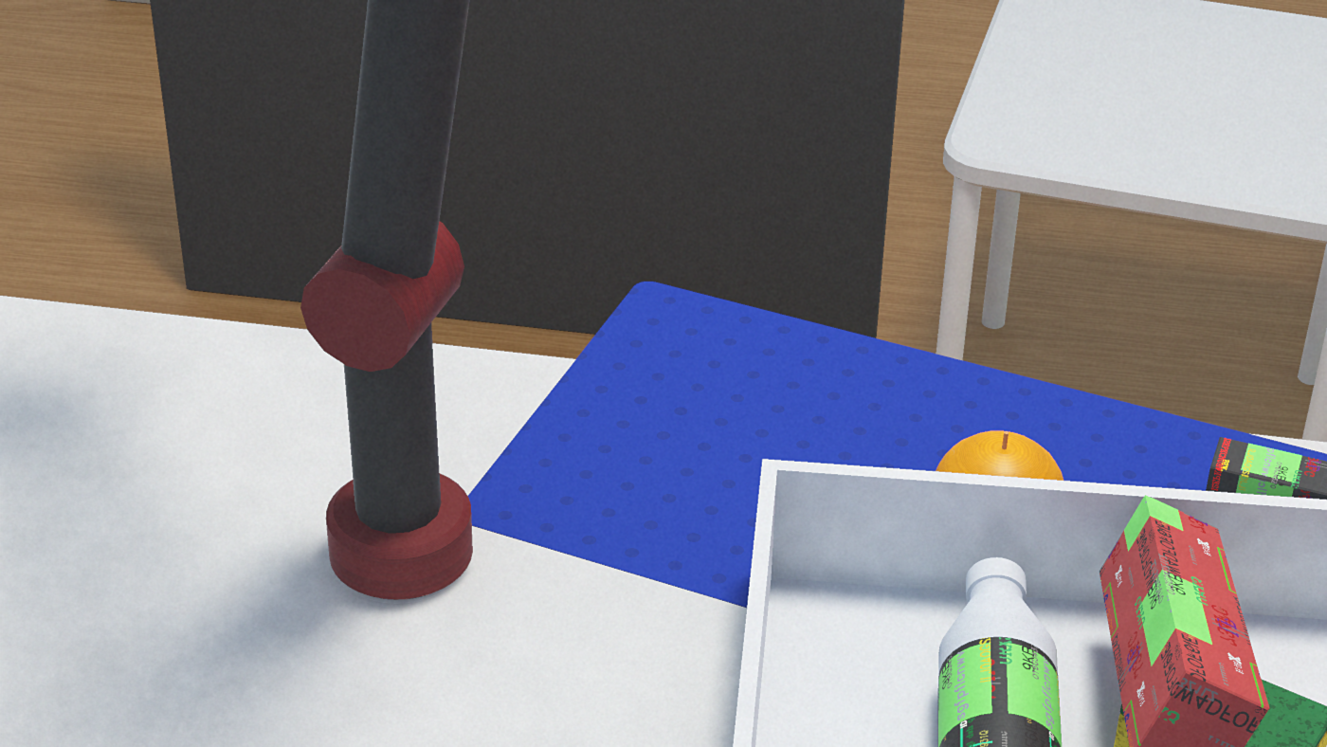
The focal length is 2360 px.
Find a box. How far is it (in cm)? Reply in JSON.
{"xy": [1179, 634], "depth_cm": 102.6}
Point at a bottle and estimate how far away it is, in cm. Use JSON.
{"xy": [998, 666], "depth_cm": 109.6}
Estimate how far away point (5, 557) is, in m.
1.239
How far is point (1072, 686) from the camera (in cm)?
116.8
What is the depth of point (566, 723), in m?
1.147
